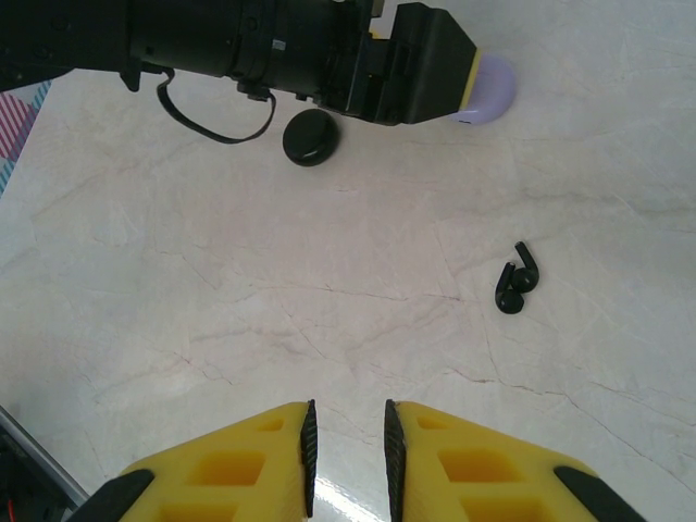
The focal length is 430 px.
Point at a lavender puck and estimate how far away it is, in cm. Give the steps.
Position in the image: (492, 87)
Edge pixels: (474, 124), (506, 60)
Size in pixels = √((506 − 474)² + (124 − 60)²) = 72 px
True size ≈ 4.7 cm
Depth = focal length × true size / size in pixels = 430 × 4.7 / 72 = 28.1 cm
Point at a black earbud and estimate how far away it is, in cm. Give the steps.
Position in the image: (517, 280)
Edge pixels: (523, 293), (529, 251)
Size in pixels = √((529 − 523)² + (293 − 251)²) = 42 px
True size ≈ 2.7 cm
Depth = focal length × true size / size in pixels = 430 × 2.7 / 42 = 27.6 cm
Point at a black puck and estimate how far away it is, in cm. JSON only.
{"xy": [311, 138], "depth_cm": 34.4}
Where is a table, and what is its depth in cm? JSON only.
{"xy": [218, 305], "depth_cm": 37.2}
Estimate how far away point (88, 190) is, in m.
0.494
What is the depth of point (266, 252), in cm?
36.2
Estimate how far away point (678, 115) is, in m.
0.254
